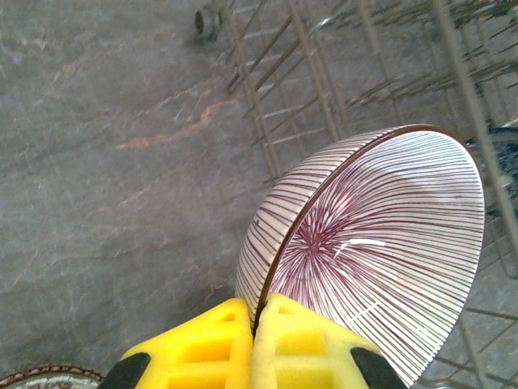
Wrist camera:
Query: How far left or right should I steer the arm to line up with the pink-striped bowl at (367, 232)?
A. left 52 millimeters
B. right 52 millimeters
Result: B
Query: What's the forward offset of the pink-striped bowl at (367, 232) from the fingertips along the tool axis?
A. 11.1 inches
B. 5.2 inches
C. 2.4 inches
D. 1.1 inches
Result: C
